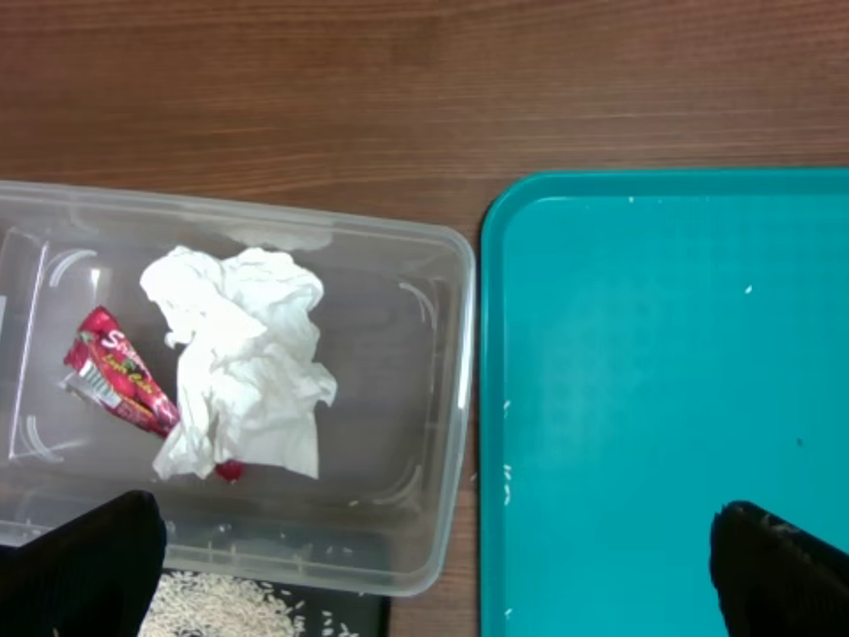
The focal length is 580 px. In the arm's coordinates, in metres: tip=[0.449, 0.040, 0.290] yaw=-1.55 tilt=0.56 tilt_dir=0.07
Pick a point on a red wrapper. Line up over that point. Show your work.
Red wrapper: at (110, 381)
Going straight down, the gripper lands at: (448, 427)
Gap right in the image ≈ -0.210 m
Gap up in the image ≈ 0.019 m
Image right, in the arm's axes = (cos(yaw), sin(yaw)) = (cos(-1.55), sin(-1.55)) = (0.021, -1.000)
Image up, in the arm's axes = (-sin(yaw), cos(yaw)) = (1.000, 0.021)
Move = gap right × image right + gap up × image up = -0.210 × (0.021, -1.000) + 0.019 × (1.000, 0.021) = (0.015, 0.210) m
New position = tip + move = (0.449, 0.040) + (0.015, 0.210) = (0.464, 0.250) m
Length of the move = √(0.015² + 0.210²) = 0.211 m
Lined up to begin with (within 0.02 m)? 0.211 ≥ 0.02, so no
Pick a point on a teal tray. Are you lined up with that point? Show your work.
Teal tray: at (724, 365)
Going straight down, the gripper lands at: (448, 427)
Gap right in the image ≈ 0.182 m
Gap up in the image ≈ 0.035 m
Image right, in the arm's axes = (cos(yaw), sin(yaw)) = (cos(-1.55), sin(-1.55)) = (0.021, -1.000)
Image up, in the arm's axes = (-sin(yaw), cos(yaw)) = (1.000, 0.021)
Move = gap right × image right + gap up × image up = 0.182 × (0.021, -1.000) + 0.035 × (1.000, 0.021) = (0.039, -0.181) m
New position = tip + move = (0.449, 0.040) + (0.039, -0.181) = (0.488, -0.141) m
Length of the move = √(0.039² + (-0.181)²) = 0.185 m
Lined up (within 0.02 m)? 0.185 ≥ 0.02, so no
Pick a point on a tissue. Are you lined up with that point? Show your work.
Tissue: at (236, 301)
Going straight down, the gripper lands at: (448, 427)
Gap right in the image ≈ -0.131 m
Gap up in the image ≈ 0.069 m
Image right, in the arm's axes = (cos(yaw), sin(yaw)) = (cos(-1.55), sin(-1.55)) = (0.021, -1.000)
Image up, in the arm's axes = (-sin(yaw), cos(yaw)) = (1.000, 0.021)
Move = gap right × image right + gap up × image up = -0.131 × (0.021, -1.000) + 0.069 × (1.000, 0.021) = (0.066, 0.132) m
New position = tip + move = (0.449, 0.040) + (0.066, 0.132) = (0.515, 0.172) m
Length of the move = √(0.066² + 0.132²) = 0.148 m
Lined up (within 0.02 m)? 0.148 ≥ 0.02, so no
